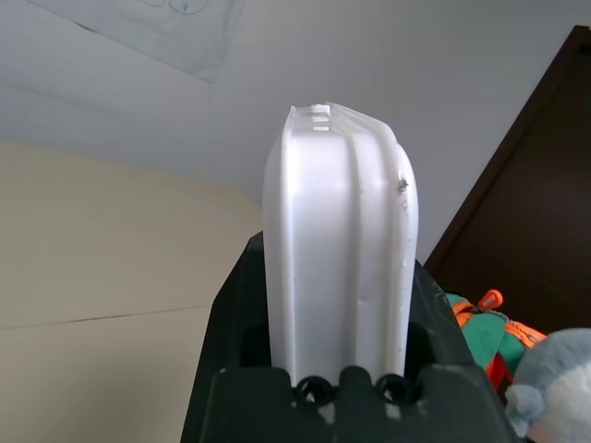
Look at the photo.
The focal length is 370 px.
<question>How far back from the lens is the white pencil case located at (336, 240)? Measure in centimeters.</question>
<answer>about 7.1 centimeters</answer>
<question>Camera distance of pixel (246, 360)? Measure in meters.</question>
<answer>about 0.076 meters</answer>
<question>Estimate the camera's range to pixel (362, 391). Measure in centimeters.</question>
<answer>about 6.4 centimeters</answer>
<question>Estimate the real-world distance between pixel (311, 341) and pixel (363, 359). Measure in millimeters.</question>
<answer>about 11 millimeters</answer>
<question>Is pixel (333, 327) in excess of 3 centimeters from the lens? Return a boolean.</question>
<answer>true</answer>
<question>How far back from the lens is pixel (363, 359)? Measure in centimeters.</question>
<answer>about 7.4 centimeters</answer>
